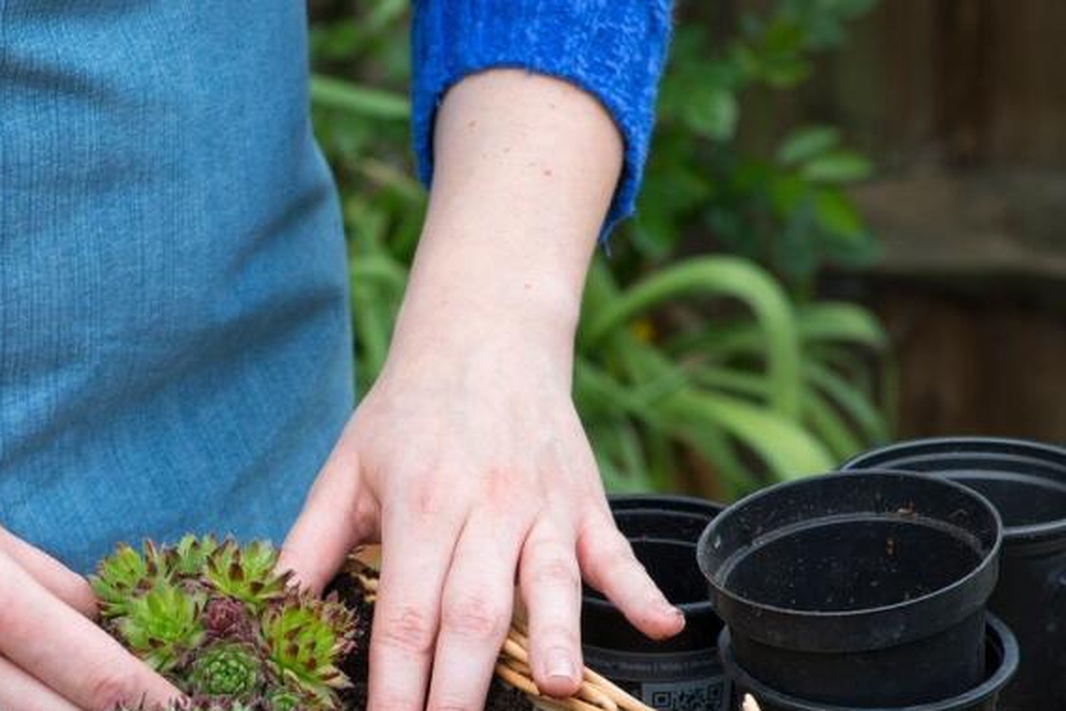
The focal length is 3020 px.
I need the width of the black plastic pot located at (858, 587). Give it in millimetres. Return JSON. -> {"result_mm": 88}
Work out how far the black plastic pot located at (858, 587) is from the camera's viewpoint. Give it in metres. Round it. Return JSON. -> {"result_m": 0.95}
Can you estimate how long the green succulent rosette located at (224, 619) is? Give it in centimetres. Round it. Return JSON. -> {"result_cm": 8}
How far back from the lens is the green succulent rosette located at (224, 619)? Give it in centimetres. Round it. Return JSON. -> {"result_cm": 90}
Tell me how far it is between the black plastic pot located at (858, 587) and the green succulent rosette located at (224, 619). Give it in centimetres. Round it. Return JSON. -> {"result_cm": 21}
